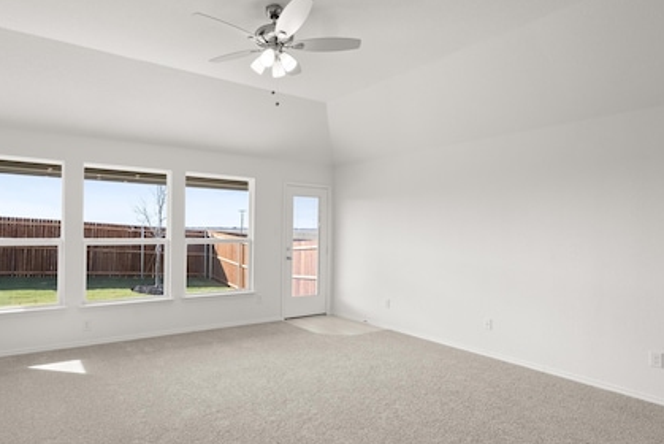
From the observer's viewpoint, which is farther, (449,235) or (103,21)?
(449,235)

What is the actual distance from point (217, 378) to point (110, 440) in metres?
1.26

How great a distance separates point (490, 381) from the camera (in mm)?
4093

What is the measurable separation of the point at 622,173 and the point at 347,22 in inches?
105

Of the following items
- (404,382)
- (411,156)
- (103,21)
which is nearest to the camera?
(103,21)

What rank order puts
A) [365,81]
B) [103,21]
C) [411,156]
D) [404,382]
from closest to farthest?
[103,21] → [404,382] → [365,81] → [411,156]

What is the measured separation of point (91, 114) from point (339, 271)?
4.00m

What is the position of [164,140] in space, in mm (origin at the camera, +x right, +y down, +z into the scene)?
(-1999, -965, 5039)

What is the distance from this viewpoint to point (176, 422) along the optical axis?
2.86 meters

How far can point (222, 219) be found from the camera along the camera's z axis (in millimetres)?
5856

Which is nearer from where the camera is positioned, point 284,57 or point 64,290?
point 284,57

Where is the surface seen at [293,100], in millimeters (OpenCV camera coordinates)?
(-471, -1413, 5187)

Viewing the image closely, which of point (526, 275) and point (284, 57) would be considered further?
point (526, 275)

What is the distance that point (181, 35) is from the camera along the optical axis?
3.34m

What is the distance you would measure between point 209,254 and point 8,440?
339 centimetres

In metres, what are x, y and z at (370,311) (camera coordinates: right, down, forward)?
(0.49, 1.25, 6.26)

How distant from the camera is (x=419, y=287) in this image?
567cm

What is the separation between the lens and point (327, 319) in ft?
21.1

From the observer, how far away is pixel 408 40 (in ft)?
12.0

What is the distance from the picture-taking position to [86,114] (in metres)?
4.25

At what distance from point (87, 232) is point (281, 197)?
8.54 ft

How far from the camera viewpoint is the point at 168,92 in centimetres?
431

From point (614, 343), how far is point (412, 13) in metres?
3.20
